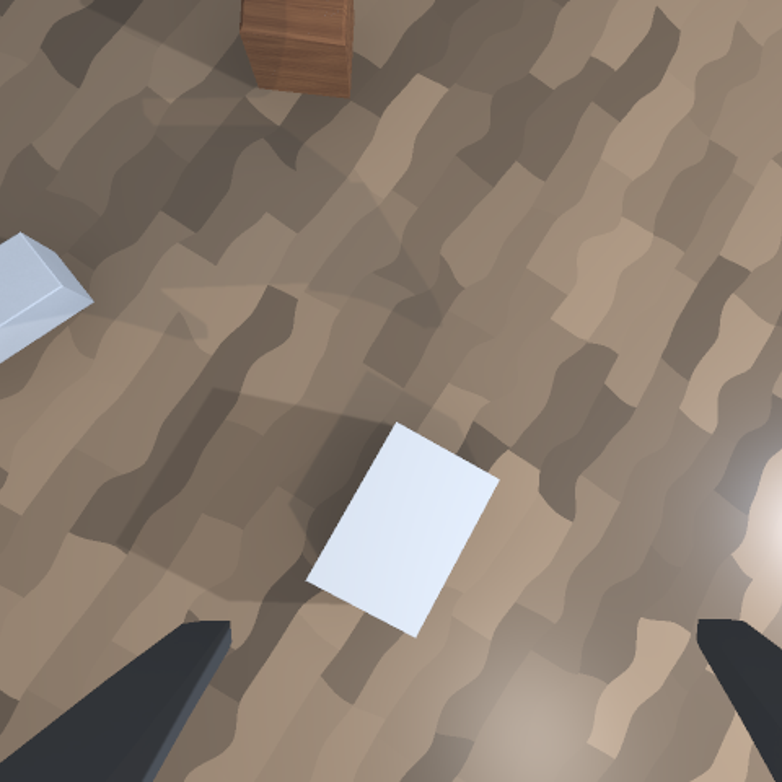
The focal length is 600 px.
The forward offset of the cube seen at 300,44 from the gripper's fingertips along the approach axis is 6 in.
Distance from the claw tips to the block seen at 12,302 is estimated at 8 in.
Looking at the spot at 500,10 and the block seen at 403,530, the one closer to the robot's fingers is the block seen at 403,530.
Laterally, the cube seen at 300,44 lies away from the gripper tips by 2 in to the left.
